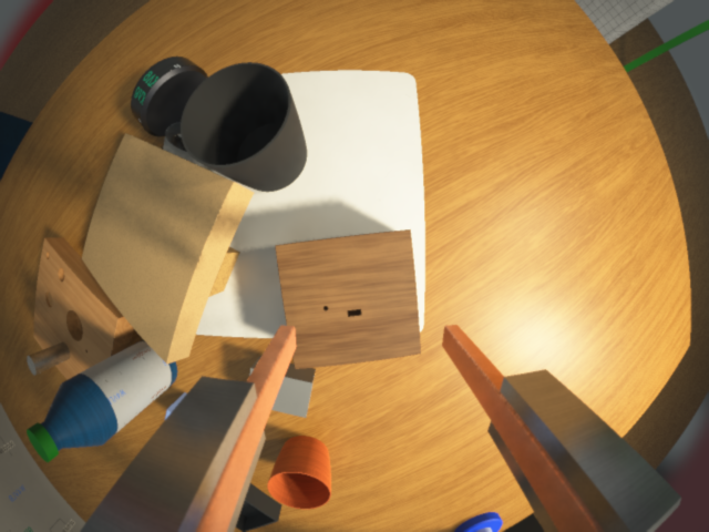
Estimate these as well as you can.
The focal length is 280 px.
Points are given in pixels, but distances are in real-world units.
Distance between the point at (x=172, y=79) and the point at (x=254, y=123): 9.8 cm
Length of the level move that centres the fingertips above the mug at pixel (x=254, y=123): 16.2 cm
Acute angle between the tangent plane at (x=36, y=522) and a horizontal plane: 90°
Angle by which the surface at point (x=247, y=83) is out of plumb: 0°
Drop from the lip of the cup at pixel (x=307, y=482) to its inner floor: 6.2 cm
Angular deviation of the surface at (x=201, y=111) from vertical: 0°
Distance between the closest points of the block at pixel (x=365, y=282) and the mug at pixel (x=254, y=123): 5.3 cm
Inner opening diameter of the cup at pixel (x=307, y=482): 6.5 cm
